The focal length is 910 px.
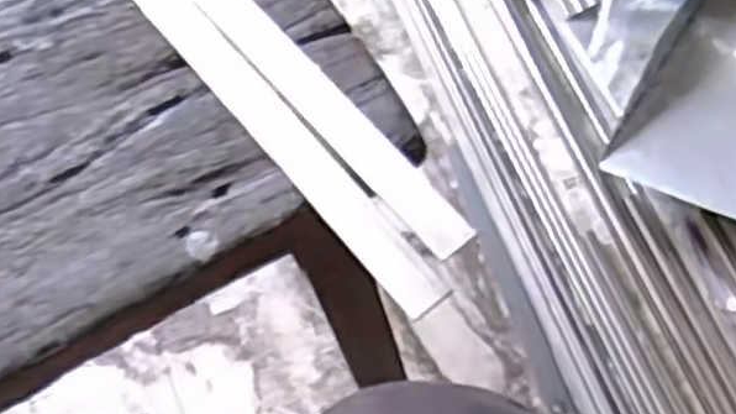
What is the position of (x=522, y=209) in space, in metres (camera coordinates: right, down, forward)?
(0.158, 0.002, 0.914)

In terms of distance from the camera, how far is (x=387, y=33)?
102.5 cm

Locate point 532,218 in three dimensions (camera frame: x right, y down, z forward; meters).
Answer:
(0.167, 0.011, 0.907)

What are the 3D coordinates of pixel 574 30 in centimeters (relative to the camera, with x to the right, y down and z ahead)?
(22.6, -19.4, 97.3)

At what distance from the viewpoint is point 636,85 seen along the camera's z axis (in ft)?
3.003

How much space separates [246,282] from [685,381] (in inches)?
16.78

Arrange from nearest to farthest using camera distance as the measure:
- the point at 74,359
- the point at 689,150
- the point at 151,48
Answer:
the point at 74,359
the point at 151,48
the point at 689,150

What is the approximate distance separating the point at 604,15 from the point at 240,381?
52.8 cm

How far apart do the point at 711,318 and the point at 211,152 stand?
0.529 meters

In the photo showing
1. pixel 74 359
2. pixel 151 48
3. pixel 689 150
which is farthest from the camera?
pixel 689 150

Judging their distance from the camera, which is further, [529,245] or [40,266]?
[529,245]

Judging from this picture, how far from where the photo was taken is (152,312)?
495 millimetres

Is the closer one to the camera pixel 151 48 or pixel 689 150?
pixel 151 48

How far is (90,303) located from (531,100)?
23.32 inches

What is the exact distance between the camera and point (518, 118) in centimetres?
96.5

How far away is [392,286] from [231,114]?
0.452ft

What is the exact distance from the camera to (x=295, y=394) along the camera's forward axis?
2.823ft

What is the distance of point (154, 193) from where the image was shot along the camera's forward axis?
1.686 feet

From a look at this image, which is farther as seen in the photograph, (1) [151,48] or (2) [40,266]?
(1) [151,48]

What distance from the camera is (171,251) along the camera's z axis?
19.54 inches

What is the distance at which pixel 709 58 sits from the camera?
39.11 inches

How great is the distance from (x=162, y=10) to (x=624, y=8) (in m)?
0.620

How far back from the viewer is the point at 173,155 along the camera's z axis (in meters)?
0.523
